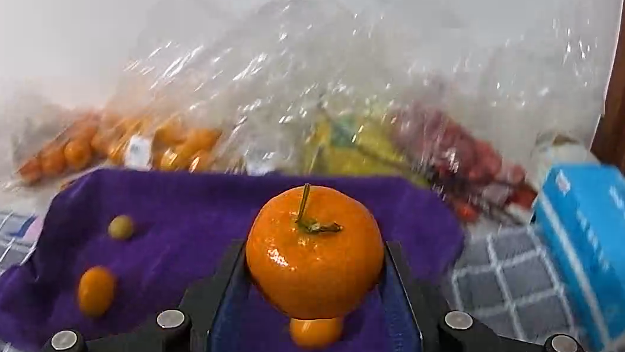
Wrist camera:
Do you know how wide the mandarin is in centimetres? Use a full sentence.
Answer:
The physical width of the mandarin comes out to 4.1 cm.
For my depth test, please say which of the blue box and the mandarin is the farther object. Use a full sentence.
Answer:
Of the blue box and the mandarin, the more distant from the viewpoint is the blue box.
